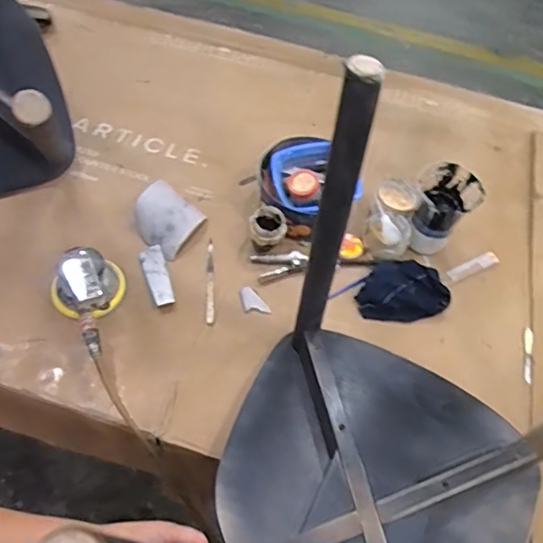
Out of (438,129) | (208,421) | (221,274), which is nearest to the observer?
(208,421)

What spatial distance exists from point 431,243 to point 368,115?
1.635 ft

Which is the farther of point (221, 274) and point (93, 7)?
point (93, 7)

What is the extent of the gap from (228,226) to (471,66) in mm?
1822

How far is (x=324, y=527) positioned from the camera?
64.0 cm

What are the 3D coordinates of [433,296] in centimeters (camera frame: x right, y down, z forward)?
(27.3, 4.3, 91.8)

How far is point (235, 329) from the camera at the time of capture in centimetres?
90.2

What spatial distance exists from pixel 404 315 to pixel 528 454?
28.2 centimetres

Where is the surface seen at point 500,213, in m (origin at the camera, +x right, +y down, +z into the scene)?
(0.446, -0.112, 1.056)

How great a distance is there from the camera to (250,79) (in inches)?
48.19

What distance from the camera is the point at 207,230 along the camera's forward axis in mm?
998

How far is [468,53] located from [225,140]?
5.562 ft

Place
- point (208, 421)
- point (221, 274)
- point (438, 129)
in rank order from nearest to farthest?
point (208, 421), point (221, 274), point (438, 129)

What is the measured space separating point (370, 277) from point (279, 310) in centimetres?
16.8

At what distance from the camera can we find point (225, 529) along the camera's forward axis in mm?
680

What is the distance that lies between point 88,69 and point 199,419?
0.801 meters

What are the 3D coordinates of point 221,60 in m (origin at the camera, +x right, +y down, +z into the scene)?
(-0.113, -0.480, 1.234)

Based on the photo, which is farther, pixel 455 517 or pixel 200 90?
pixel 200 90

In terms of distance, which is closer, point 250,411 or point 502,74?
point 250,411

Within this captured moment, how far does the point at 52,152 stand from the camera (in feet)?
3.413

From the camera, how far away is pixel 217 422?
2.636ft

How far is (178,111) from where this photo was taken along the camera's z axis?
1179 millimetres

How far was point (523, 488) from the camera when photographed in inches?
30.18
